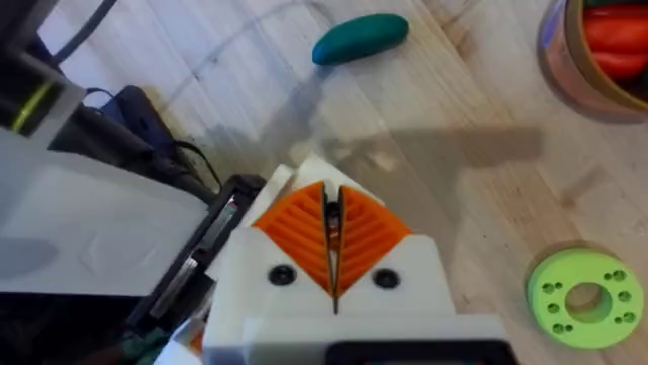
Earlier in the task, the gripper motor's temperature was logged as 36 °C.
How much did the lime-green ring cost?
I can't tell its price from the photo.
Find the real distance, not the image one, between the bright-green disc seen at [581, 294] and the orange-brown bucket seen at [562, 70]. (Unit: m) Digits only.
0.208
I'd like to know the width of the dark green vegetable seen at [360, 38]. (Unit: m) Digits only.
0.035
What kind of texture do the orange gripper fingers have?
Slanted parallel ridges
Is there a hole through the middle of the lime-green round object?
Yes, there is.
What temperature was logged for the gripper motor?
The gripper motor's temperature was logged as 36 °C.
